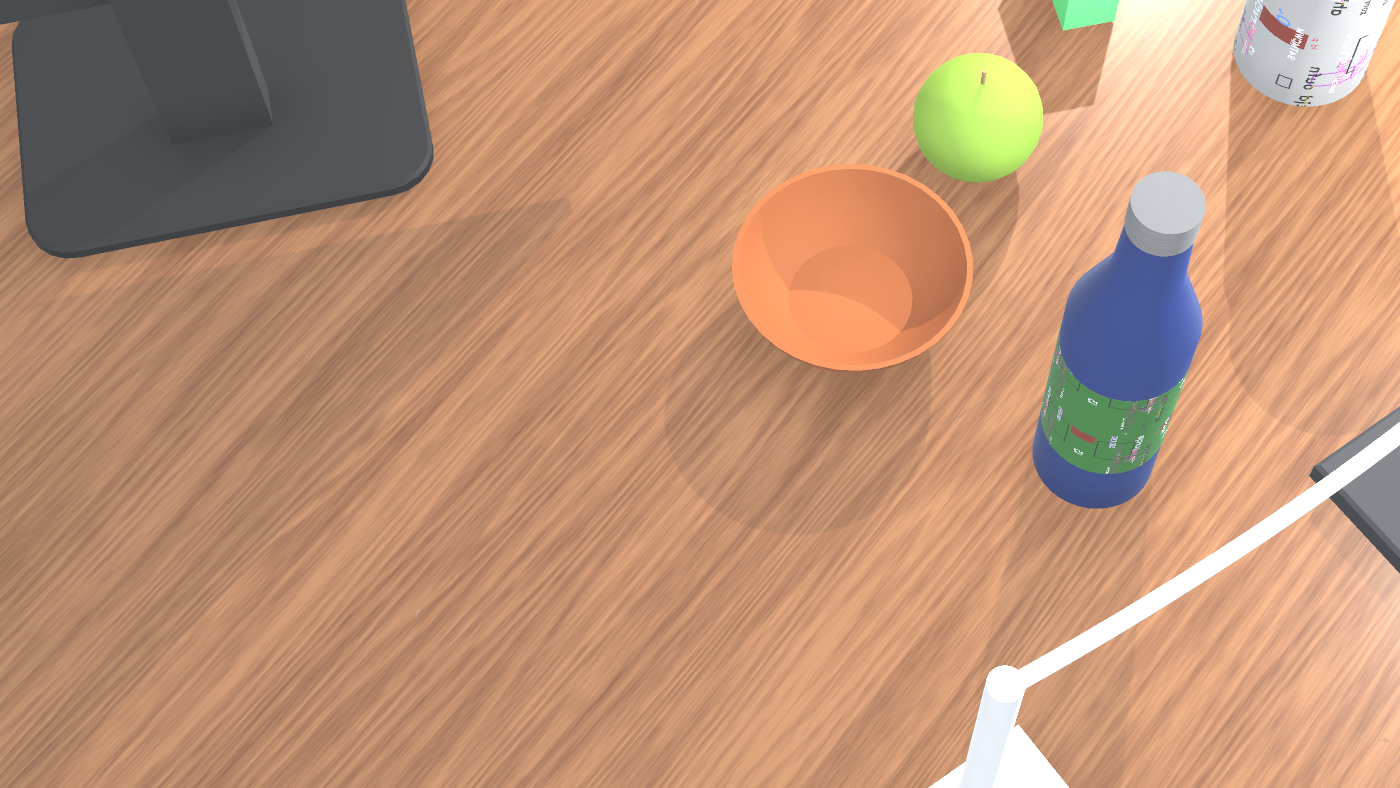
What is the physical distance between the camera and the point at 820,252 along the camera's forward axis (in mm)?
1110

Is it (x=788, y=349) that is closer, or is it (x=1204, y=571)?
(x=1204, y=571)

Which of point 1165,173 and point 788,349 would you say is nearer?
point 1165,173

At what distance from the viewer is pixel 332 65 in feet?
3.84

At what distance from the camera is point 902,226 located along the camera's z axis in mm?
1102

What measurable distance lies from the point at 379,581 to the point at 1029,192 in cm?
39.8

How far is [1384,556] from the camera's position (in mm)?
1023

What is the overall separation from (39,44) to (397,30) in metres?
0.20

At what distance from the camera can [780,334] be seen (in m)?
1.07

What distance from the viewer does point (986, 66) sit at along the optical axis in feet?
3.58

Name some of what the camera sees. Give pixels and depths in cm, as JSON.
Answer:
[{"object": "bottle", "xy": [1123, 352], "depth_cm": 91.2}]

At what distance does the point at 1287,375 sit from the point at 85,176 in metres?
0.64

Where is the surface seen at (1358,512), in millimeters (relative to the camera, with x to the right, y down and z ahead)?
(317, 57, 1022)

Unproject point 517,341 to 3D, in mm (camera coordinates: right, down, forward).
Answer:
(-94, -27, 1097)

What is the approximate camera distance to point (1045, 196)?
1.13 metres

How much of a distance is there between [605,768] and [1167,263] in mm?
350

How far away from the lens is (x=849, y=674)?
3.303ft

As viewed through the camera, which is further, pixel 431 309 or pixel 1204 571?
pixel 431 309
